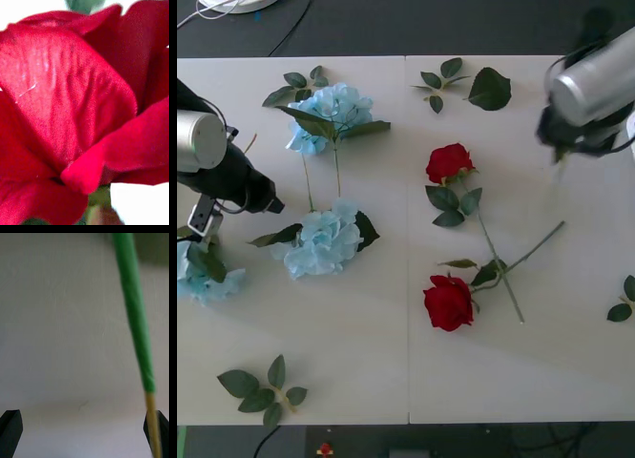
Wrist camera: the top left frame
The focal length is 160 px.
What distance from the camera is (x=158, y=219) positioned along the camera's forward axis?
0.620ft

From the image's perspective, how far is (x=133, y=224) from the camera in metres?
0.186

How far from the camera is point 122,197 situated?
0.600 ft

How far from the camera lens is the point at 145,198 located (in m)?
0.186

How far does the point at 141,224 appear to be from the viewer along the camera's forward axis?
0.188 metres

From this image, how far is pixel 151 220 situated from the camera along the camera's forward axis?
7.41 inches

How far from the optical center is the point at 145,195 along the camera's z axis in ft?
0.610
